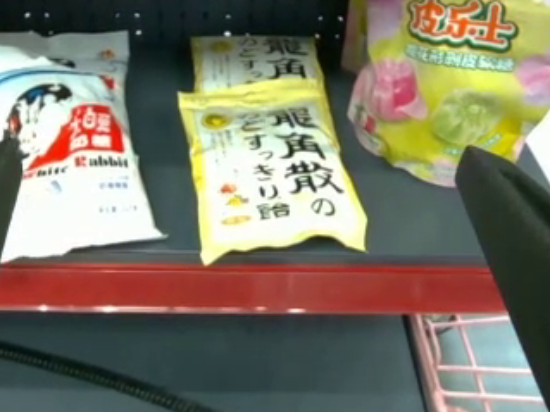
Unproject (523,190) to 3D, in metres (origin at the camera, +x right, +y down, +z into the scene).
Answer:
(0.049, -0.003, 0.120)

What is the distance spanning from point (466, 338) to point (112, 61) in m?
0.526

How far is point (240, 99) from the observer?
45.3cm

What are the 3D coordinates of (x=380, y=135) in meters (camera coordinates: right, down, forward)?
(0.077, -0.052, 0.435)

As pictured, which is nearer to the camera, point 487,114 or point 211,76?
point 487,114

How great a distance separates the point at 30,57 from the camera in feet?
1.287

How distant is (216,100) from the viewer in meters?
0.449

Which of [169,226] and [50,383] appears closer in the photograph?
[169,226]

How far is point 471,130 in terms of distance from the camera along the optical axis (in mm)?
402

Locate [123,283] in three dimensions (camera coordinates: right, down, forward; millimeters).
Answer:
(-96, 50, 357)

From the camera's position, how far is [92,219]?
0.345 metres

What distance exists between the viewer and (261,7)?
0.504 metres

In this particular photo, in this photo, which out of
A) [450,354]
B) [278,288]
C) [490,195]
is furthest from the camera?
[450,354]

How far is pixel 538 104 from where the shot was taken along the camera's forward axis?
0.385 meters

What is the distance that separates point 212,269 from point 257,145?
99 millimetres

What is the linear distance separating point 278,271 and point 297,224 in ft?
0.106

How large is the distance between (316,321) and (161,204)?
1.166ft

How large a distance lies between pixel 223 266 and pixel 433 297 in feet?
0.466

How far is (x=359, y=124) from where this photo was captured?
45.3 cm

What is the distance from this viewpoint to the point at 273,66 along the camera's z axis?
1.567 ft

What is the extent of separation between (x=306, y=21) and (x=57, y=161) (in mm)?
270

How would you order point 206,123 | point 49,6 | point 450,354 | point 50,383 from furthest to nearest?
1. point 450,354
2. point 50,383
3. point 49,6
4. point 206,123

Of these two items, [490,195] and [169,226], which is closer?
[490,195]
